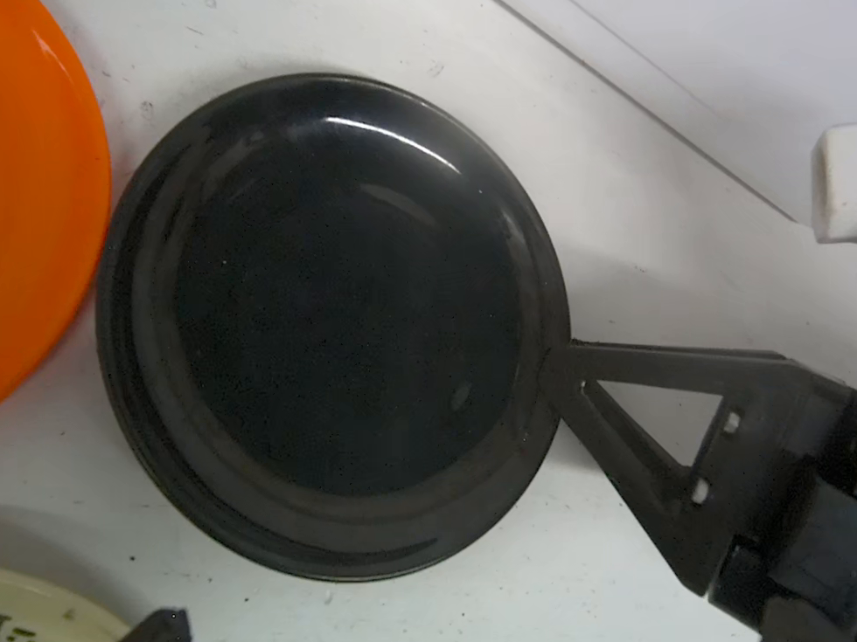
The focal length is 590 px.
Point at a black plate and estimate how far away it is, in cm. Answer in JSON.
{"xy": [332, 313], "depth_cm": 19.1}
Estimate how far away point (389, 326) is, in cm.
20.0
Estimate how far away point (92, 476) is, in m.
0.15
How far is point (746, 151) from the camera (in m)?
0.29
